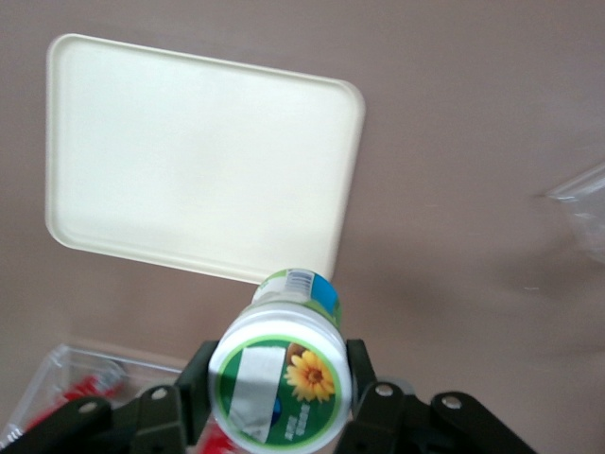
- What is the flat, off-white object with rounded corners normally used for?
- Holding or carrying things
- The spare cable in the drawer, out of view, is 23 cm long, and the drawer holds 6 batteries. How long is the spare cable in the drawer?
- The spare cable is 23 cm long.
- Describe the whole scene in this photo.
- A black gripper holds a white tub with a green label and a yellow flower on its end, above a plain brownish surface. An empty off-white tray with rounded corners lies beyond it. A clear container with red items inside is at the lower left, and a piece of clear plastic shows at the right edge.
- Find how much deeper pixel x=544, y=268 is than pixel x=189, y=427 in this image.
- Subtracting the depth of pixel x=189, y=427 from that of pixel x=544, y=268 gives 35.6 centimeters.
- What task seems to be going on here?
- The gripper seems to be picking up a tub and moving it.
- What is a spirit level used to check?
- A spirit level is used to check whether a surface is perfectly horizontal or vertical.
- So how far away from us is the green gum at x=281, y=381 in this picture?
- The camera depth at the green gum at x=281, y=381 is 13.1 centimeters.
